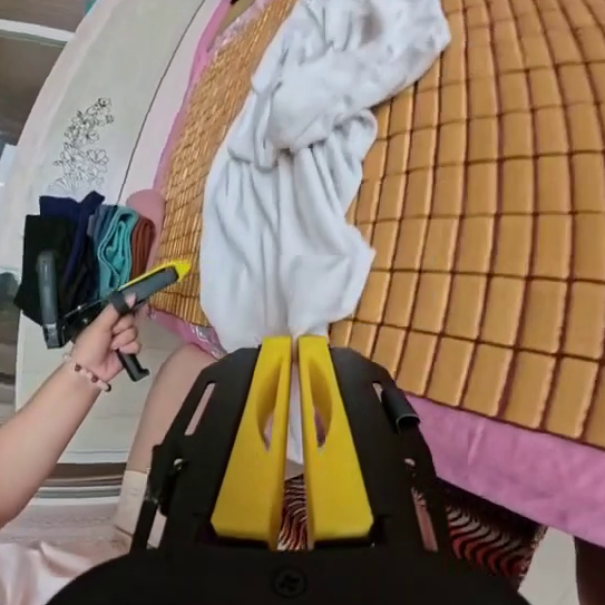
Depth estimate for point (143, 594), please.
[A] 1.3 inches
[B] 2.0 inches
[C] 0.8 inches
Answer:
[A] 1.3 inches
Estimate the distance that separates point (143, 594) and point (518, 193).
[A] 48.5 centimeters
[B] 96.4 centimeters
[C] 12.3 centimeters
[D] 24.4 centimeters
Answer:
[D] 24.4 centimeters
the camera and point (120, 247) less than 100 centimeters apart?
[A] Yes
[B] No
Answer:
[A] Yes
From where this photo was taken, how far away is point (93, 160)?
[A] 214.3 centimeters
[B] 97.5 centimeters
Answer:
[B] 97.5 centimeters
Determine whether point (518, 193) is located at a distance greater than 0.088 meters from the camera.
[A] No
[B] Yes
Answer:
[B] Yes
